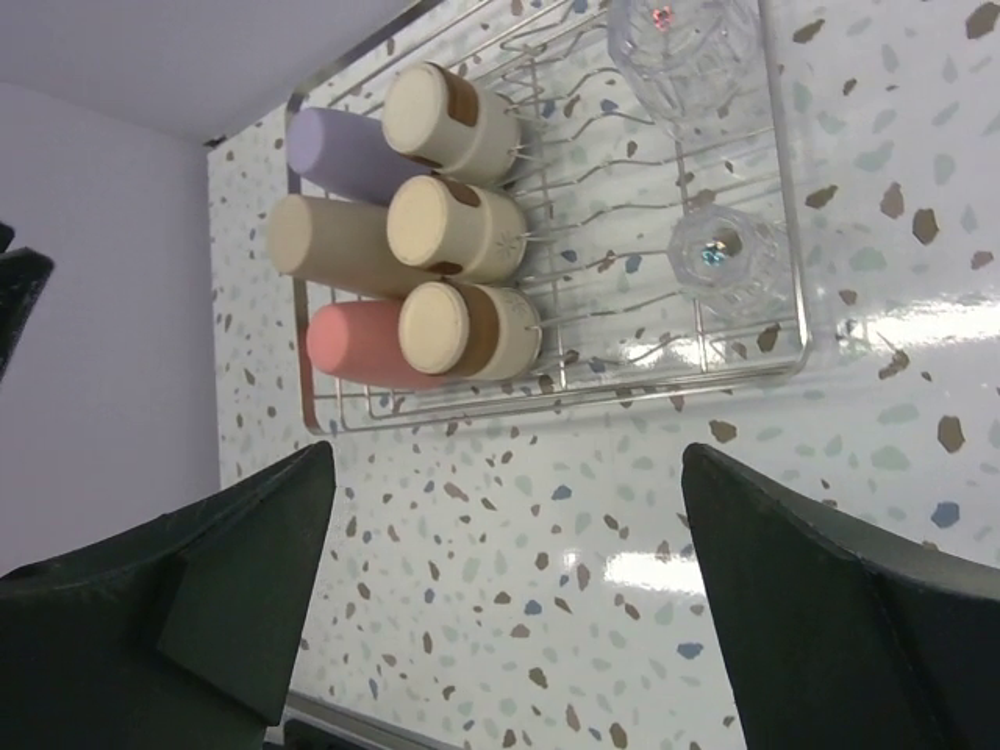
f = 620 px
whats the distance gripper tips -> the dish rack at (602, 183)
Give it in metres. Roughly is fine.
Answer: 0.38m
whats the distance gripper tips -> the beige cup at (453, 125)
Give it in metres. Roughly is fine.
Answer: 0.35m
